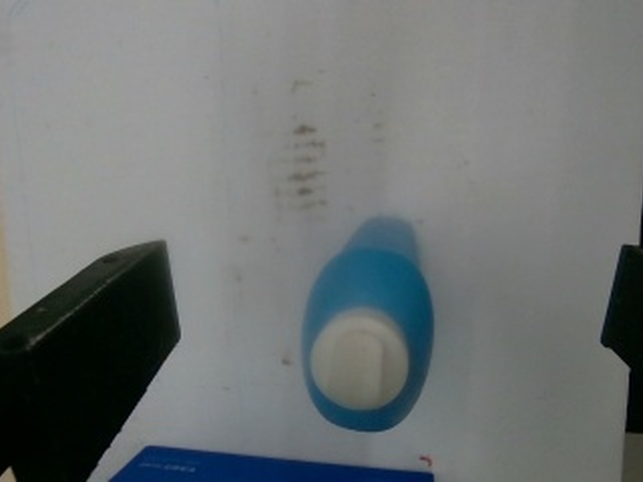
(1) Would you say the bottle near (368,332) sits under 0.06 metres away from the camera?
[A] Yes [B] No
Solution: [B] No
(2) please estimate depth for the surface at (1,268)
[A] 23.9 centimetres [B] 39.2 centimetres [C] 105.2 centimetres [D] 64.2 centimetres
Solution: [B] 39.2 centimetres
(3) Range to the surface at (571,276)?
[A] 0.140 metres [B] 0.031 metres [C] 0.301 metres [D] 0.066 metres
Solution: [C] 0.301 metres
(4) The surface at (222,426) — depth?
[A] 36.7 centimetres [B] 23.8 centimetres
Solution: [A] 36.7 centimetres
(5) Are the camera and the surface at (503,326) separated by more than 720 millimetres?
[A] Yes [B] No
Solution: [B] No
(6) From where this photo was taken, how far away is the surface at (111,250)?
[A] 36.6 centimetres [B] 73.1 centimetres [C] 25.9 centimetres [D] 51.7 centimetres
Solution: [A] 36.6 centimetres
